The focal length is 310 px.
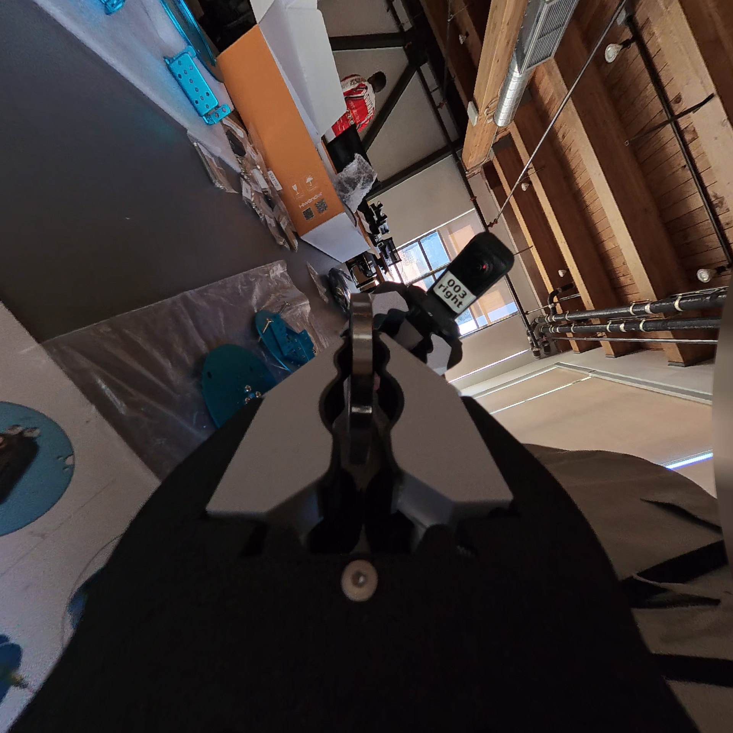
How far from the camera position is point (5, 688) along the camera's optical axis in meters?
0.076

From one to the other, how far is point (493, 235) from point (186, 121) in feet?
0.997

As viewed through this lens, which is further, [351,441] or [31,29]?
[31,29]

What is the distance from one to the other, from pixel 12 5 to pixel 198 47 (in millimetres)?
258

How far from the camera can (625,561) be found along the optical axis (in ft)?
0.821

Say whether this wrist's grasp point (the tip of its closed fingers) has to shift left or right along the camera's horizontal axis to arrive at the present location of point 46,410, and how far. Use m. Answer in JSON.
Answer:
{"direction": "left", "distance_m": 0.111}

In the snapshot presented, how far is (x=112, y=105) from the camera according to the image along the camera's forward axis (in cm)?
20.5

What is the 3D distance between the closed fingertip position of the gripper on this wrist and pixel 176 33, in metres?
0.416

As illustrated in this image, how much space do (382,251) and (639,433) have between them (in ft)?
12.449

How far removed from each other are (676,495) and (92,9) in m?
0.636

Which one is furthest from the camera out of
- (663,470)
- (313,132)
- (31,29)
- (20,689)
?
(313,132)

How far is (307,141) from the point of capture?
1.544 feet

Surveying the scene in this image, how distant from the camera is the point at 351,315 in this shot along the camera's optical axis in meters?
0.140

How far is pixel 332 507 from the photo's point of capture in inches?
3.00

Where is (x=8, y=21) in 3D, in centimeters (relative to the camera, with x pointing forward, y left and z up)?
(15.6, 18.2, 17.6)

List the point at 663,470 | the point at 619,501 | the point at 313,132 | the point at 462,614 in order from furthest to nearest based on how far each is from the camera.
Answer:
the point at 313,132 > the point at 663,470 > the point at 619,501 > the point at 462,614

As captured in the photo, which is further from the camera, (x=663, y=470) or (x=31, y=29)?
(x=663, y=470)

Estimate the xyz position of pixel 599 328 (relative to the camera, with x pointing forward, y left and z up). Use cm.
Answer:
(385.3, -291.5, 47.1)

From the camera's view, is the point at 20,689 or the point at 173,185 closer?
the point at 20,689

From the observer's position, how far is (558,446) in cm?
292.9

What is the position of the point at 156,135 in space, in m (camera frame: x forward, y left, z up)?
(0.240, 0.164, 0.180)

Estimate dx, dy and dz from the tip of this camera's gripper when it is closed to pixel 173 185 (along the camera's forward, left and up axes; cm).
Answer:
(8.1, 14.7, 12.3)

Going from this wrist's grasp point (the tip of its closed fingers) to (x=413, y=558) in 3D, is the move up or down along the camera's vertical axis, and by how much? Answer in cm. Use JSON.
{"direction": "down", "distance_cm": 4.7}

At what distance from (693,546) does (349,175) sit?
0.781 m

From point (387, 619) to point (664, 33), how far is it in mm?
3799

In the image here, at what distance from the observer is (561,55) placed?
3118 millimetres

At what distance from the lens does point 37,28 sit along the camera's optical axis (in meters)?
0.172
